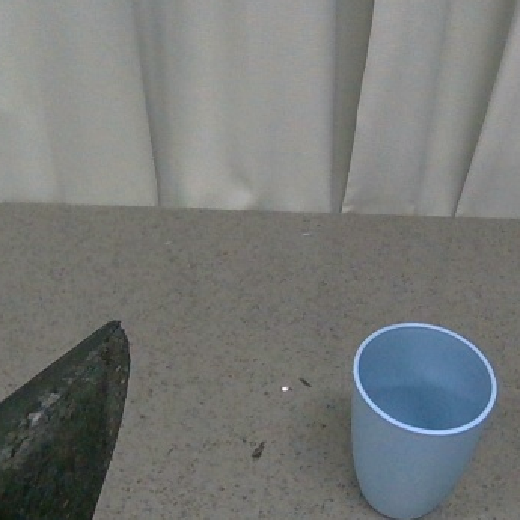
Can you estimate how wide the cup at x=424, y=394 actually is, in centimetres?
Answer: It's about 7.1cm across.
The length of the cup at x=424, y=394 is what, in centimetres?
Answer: Roughly 11.0cm.
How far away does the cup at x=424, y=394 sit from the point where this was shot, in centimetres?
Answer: 38.1cm from the camera.
